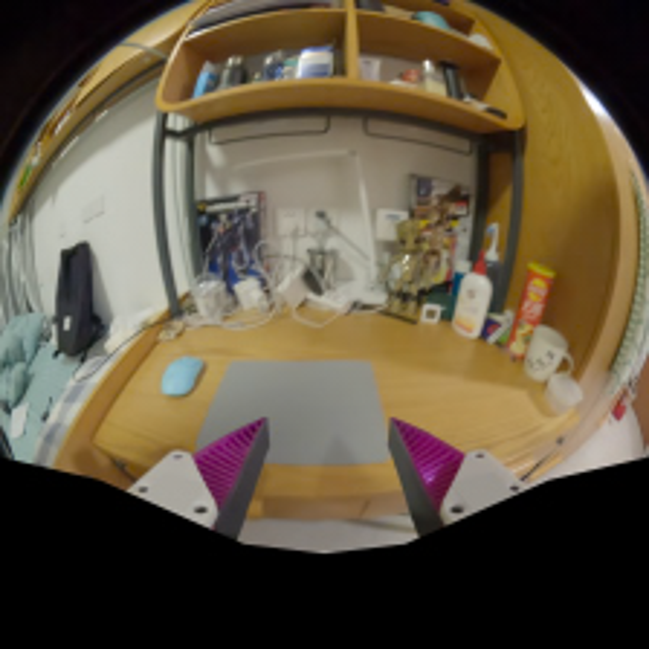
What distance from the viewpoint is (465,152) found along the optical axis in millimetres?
470

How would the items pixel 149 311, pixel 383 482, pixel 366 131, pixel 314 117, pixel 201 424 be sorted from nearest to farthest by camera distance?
pixel 383 482 < pixel 201 424 < pixel 366 131 < pixel 314 117 < pixel 149 311

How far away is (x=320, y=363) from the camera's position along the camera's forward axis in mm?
463

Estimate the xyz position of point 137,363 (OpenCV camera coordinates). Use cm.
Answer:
(-41.1, 8.8, 43.7)

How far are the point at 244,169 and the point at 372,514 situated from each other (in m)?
0.86

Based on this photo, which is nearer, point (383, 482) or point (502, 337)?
point (383, 482)

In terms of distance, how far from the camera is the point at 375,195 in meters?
0.65

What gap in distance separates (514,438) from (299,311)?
0.56 m

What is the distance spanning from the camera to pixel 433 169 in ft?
1.97

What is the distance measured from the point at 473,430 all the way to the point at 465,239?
0.56 meters

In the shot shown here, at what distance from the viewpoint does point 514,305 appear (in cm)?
54.2

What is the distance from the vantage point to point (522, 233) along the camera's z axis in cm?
46.2

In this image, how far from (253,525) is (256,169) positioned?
126.9cm

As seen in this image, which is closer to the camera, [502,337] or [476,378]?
[476,378]

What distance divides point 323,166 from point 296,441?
0.67 m

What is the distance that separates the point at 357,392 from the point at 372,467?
13.9 centimetres

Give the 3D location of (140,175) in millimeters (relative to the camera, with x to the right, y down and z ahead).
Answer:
(-655, -526, 585)

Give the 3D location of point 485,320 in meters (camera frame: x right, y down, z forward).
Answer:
(0.409, -0.009, 0.555)

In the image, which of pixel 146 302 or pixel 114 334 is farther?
pixel 146 302

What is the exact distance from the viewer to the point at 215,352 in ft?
1.61

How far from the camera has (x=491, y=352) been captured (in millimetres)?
479

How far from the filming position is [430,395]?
0.38m

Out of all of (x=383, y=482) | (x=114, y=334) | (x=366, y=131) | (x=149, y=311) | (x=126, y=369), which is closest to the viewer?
(x=383, y=482)
